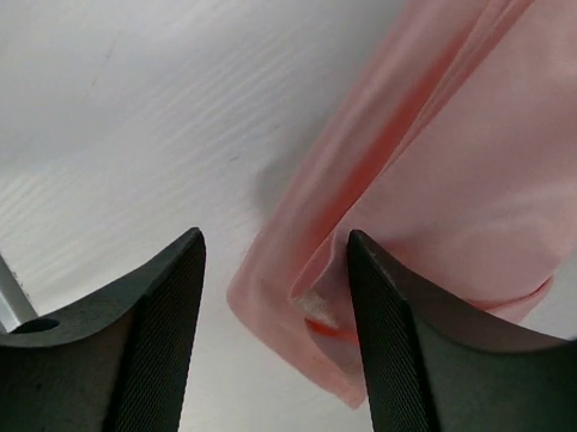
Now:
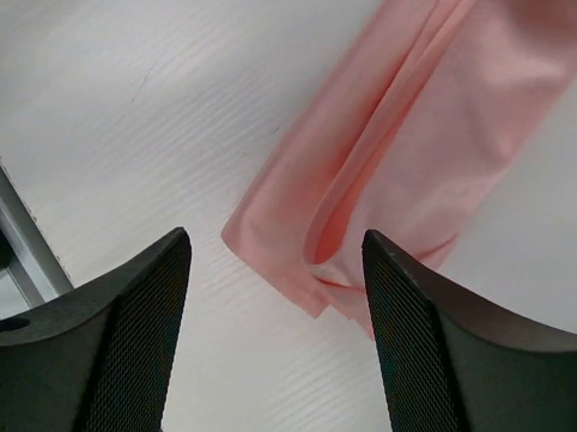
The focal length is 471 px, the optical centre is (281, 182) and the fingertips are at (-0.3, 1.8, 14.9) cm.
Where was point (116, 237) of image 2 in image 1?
[79, 254]
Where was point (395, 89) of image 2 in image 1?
[458, 66]
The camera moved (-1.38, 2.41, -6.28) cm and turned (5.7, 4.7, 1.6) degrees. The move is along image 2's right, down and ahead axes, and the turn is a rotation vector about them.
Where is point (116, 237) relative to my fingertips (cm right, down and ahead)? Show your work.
Same point in image 1: (79, 254)
Lens distortion: small
Without the rotation = (79, 254) rotated by (-5.7, -4.7, -1.6) degrees = (29, 313)
Disparity in x = 29 - 116 = -87 px
Pixels from centre = 29 - 281 = -252 px
Depth = (focal length * move right - pixels from centre * move ahead) / disparity = (471 * (-1.38) - (-252) * (-6.28)) / (-87) = (-649.98 - 1582.56) / (-87) = -2232.54 / (-87) = 25.7 cm
Right of the camera = (x - centre x) * depth / focal length = (116 - 281) * 25.7 / 471 = -9.0 cm
Down from the camera = (y - centre y) * depth / focal length = (237 - 182) * 25.7 / 471 = 3.0 cm
Offset = (right, down, depth) - fingertips = (-9.0, 3.0, 25.7) - (-0.3, 1.8, 14.9) = (-8.7, 1.2, 10.8) cm
Would closing now pinch that exact spot? no
